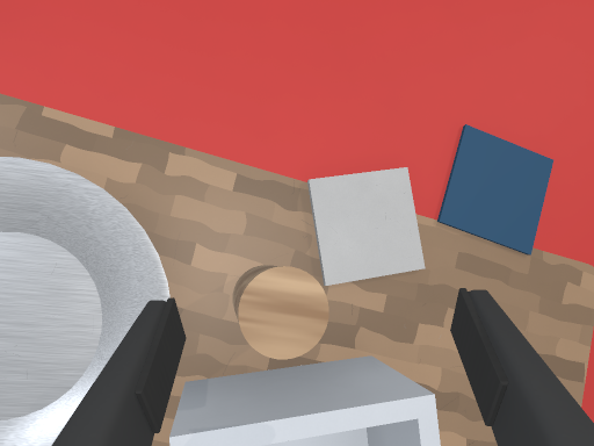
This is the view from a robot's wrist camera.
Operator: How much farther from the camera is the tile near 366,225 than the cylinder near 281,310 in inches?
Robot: ~3.0 in.
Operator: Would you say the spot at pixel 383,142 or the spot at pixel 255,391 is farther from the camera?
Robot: The spot at pixel 383,142.
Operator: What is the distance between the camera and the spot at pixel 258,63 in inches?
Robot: ~9.4 in.
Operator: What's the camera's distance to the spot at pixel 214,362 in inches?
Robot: ~8.6 in.
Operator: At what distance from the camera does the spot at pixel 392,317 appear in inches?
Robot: ~9.4 in.
